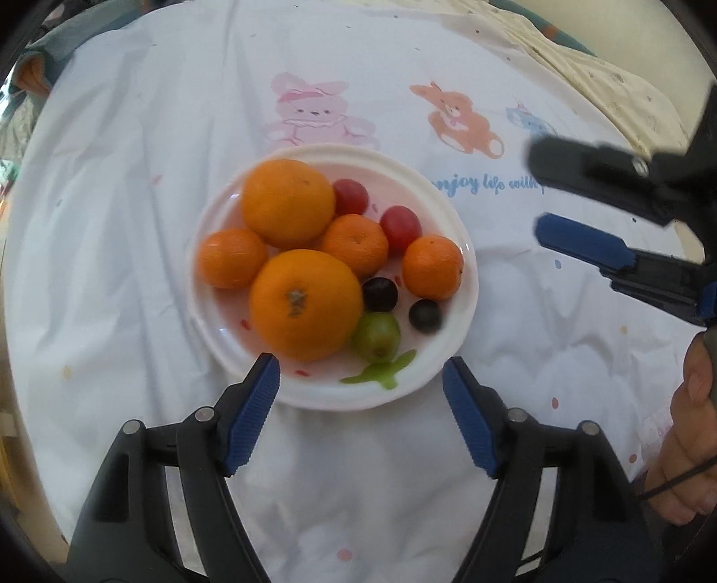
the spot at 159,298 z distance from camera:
148 mm
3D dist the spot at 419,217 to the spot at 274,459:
201 mm
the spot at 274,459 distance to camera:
136 mm
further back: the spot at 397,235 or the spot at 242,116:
The spot at 242,116
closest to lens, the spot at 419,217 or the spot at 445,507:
The spot at 445,507
